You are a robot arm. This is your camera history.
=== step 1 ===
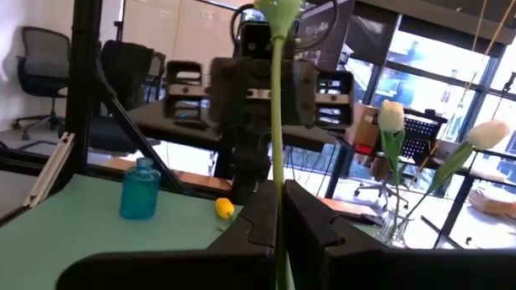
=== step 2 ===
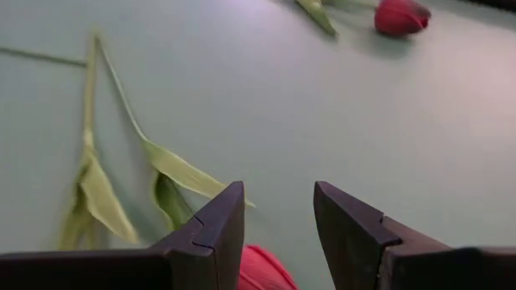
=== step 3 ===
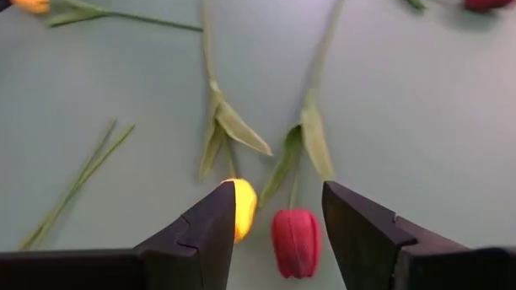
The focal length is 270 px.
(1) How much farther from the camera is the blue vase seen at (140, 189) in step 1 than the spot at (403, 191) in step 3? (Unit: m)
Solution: 0.28
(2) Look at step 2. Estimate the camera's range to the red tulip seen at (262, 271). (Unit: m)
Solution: 0.15
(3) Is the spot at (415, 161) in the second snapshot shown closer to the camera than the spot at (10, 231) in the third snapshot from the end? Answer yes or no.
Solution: Yes.
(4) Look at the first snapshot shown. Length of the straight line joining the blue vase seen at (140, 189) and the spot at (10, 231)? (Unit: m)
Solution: 0.18
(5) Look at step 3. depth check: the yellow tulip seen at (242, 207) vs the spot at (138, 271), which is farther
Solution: yellow tulip seen at (242, 207)
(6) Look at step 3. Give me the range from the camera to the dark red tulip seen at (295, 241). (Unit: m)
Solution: 0.17
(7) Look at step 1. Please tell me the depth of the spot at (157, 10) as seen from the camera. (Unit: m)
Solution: 2.66
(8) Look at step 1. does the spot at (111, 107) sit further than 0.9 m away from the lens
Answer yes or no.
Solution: No.
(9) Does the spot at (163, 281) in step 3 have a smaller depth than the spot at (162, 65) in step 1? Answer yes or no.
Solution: Yes.
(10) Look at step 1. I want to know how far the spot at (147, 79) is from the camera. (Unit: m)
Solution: 2.11
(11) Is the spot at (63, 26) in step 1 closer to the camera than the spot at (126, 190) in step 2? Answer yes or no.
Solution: No.
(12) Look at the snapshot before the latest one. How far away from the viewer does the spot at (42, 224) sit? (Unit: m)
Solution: 0.19
